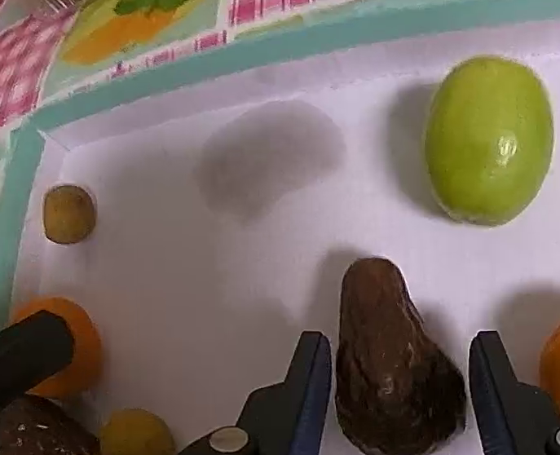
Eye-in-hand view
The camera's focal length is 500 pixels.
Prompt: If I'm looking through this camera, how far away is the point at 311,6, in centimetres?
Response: 20.4 centimetres

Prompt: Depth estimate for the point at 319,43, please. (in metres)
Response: 0.171 metres

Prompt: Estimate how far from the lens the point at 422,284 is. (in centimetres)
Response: 14.5 centimetres

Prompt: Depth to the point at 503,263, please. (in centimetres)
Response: 13.8 centimetres

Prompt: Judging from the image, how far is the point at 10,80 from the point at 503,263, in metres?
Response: 0.304 metres

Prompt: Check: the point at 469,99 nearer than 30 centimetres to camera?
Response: Yes

